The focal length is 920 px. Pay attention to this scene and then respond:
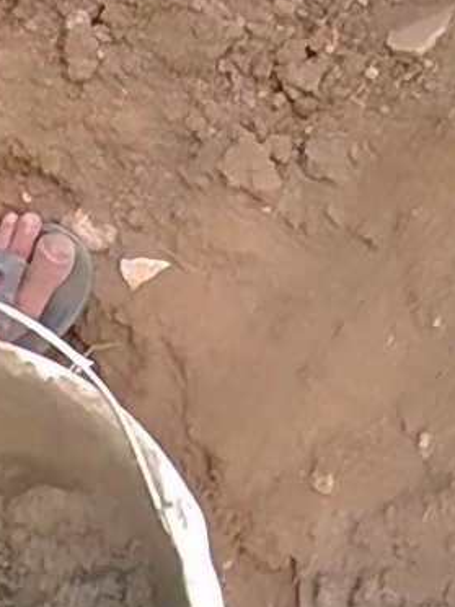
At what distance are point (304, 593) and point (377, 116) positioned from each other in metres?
0.331

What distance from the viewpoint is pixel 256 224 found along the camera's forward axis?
25.19 inches

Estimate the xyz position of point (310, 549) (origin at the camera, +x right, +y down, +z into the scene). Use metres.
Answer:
(0.057, 0.171, 0.657)

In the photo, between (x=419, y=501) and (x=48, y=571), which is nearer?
(x=48, y=571)

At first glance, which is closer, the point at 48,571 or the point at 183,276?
the point at 48,571

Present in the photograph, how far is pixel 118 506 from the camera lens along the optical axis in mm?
544

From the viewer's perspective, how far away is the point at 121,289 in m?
0.686

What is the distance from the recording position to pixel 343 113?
61.1 centimetres

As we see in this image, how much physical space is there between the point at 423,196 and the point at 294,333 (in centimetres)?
13.0

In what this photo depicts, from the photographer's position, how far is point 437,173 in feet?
1.971

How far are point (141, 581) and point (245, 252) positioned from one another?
0.236 m

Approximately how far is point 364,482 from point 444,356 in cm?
10.2

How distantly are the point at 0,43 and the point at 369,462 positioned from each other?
39.6cm

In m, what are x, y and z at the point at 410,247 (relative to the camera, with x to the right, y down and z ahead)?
(0.119, -0.038, 0.614)

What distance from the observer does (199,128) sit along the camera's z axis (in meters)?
0.639

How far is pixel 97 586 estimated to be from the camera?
545 mm

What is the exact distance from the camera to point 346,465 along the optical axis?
2.101 ft

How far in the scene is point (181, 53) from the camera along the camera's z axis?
0.629 metres

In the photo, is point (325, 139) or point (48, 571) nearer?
point (48, 571)

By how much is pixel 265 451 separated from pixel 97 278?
0.178 metres

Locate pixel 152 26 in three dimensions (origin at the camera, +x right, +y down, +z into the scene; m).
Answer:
(-0.052, -0.192, 0.627)
